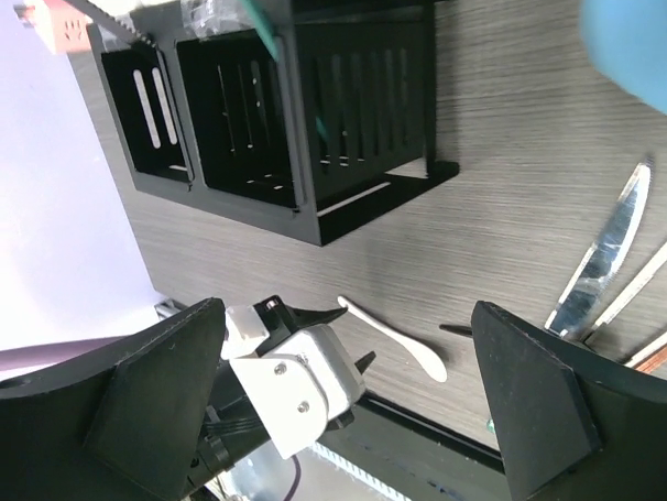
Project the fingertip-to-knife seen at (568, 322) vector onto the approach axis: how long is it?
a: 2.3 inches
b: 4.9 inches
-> a
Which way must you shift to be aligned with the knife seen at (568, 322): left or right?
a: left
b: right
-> b
